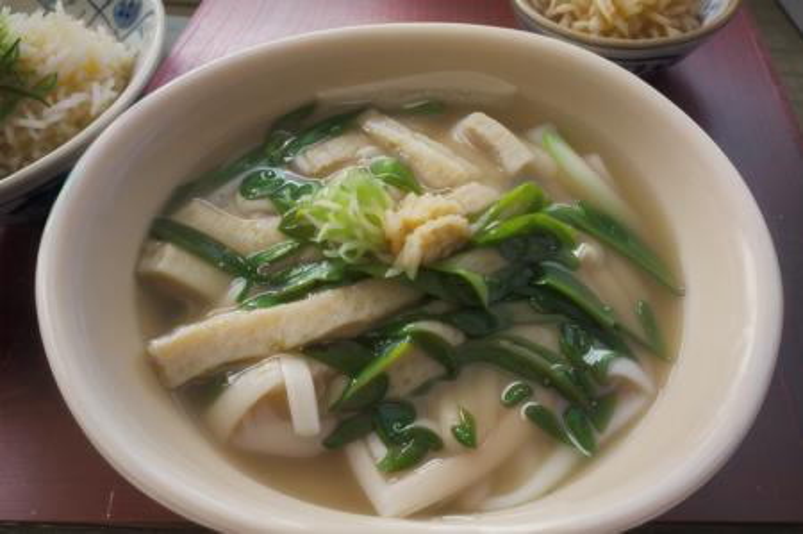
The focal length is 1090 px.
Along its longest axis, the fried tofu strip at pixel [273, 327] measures 72 mm.
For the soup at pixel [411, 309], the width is 146 mm.
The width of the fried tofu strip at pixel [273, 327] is 11 mm.
